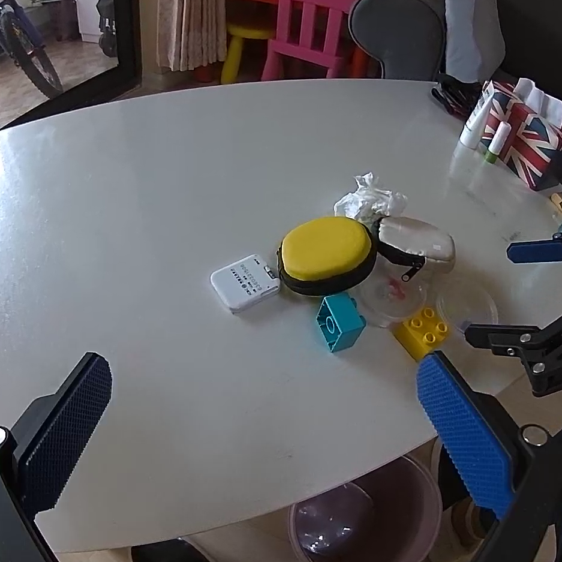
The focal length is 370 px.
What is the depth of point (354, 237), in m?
0.276
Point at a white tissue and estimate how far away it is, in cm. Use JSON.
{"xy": [369, 203], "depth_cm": 33.8}
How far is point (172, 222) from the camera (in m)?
0.340
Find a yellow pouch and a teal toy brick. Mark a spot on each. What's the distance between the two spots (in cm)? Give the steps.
Yellow pouch: pixel (325, 257), depth ≈ 27.0 cm
Teal toy brick: pixel (342, 324), depth ≈ 24.8 cm
Offset across the image ≈ 4.7 cm
Depth offset = 27.0 - 24.8 = 2.2 cm
Total distance = sqrt(offset across the image^2 + depth offset^2) = sqrt(4.7^2 + 2.2^2) = 5.2 cm
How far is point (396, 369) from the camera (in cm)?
26.1
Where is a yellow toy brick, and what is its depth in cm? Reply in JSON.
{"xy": [422, 332], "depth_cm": 26.1}
